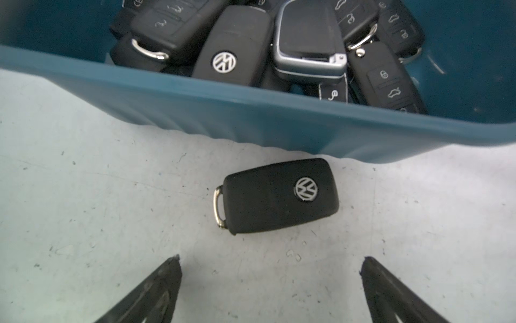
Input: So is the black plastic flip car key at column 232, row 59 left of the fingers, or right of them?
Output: It's left for the black plastic flip car key at column 232, row 59.
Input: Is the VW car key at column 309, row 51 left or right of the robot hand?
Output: Hmm, right.
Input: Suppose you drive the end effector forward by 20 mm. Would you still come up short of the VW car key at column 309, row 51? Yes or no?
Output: Yes
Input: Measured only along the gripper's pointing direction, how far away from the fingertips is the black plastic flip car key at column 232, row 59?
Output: Around 3.8 cm forward.
